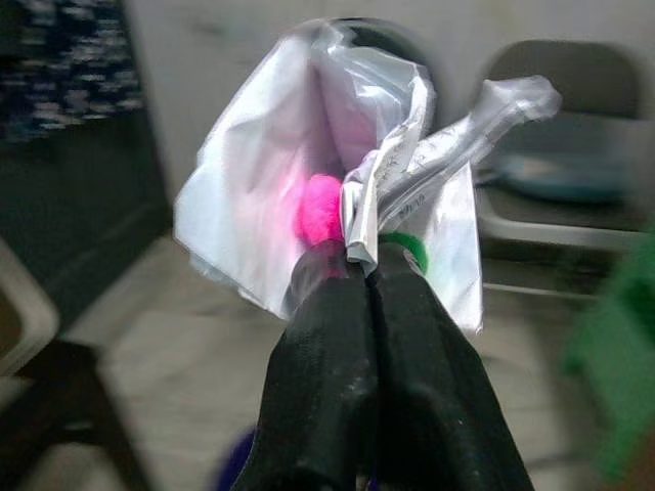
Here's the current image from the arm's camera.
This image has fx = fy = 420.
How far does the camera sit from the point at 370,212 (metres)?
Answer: 0.081 m
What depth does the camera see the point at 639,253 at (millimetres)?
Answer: 846 mm
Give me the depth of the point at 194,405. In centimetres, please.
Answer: 93.4 cm
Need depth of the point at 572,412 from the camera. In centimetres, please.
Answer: 94.1 cm
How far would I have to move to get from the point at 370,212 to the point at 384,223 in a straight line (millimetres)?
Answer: 23 mm
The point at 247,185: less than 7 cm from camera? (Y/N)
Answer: N
